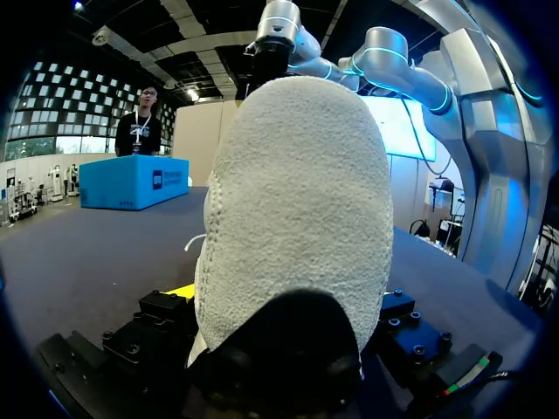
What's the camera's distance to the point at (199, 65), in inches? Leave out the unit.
140.3
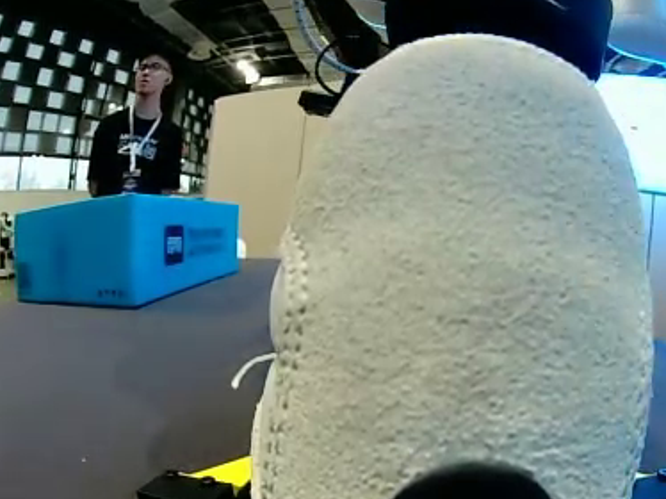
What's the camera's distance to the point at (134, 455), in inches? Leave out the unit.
5.5
